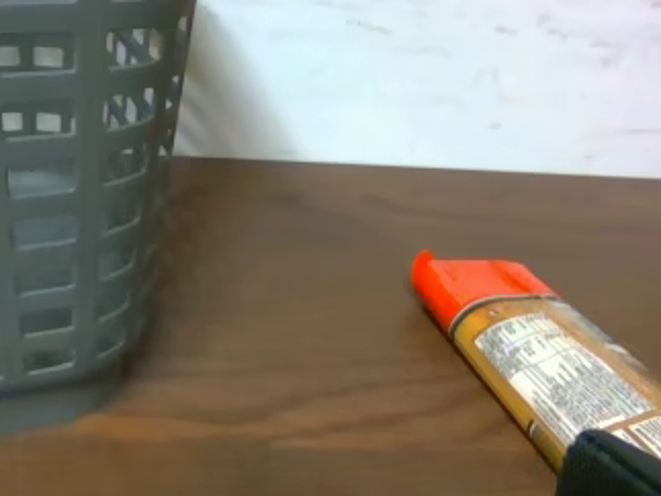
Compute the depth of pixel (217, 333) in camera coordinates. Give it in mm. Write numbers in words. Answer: three hundred eighty-five millimetres
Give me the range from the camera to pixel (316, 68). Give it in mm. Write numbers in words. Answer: five hundred eighty-nine millimetres
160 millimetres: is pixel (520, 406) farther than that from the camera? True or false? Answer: true
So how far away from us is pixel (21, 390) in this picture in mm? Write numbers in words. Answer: two hundred seventy-eight millimetres
